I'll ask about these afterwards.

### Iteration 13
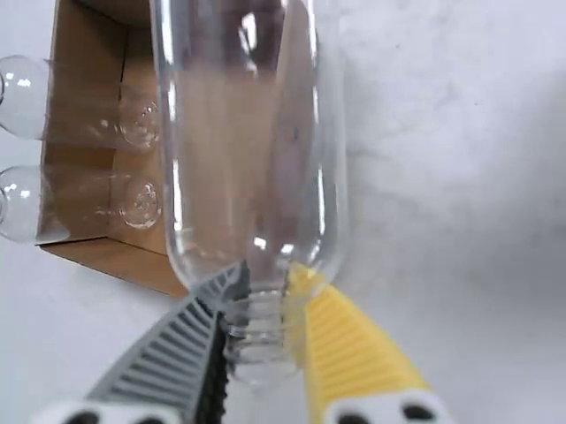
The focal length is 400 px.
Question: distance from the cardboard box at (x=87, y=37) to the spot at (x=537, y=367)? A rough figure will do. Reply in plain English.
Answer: About 13 inches.

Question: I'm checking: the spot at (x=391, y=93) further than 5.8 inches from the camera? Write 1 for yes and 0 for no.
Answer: 1

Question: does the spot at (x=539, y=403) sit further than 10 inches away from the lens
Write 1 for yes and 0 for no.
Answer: 0

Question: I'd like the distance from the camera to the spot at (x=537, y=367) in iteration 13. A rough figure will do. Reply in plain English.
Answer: Close to 8 inches.

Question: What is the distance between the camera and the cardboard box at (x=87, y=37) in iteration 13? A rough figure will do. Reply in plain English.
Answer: Its depth is about 10 inches.


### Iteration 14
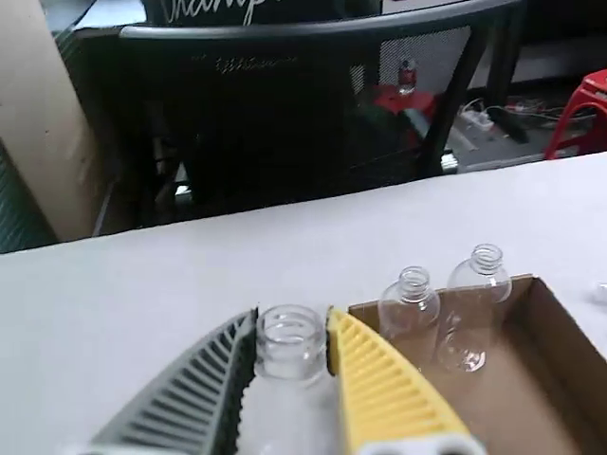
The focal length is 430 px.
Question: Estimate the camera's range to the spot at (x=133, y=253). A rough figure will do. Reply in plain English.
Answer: 20 inches.

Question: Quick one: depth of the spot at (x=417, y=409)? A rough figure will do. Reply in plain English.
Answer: About 3 inches.

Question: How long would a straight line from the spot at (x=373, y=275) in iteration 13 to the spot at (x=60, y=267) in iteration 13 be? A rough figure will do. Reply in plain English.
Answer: That's roughly 11 inches.

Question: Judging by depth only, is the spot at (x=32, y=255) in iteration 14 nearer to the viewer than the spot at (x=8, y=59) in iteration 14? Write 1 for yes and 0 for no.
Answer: 1

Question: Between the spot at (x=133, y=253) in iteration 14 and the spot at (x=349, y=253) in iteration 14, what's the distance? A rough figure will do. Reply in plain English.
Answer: roughly 10 inches

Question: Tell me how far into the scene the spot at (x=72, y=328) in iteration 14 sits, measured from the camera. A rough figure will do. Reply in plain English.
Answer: About 17 inches.

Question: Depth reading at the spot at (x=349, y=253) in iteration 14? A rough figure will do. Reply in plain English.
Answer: About 18 inches.

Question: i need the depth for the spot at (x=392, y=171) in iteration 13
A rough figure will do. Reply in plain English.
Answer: Roughly 9 inches.

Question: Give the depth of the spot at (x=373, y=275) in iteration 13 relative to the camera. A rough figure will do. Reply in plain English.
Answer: It's roughly 9 inches from the lens.

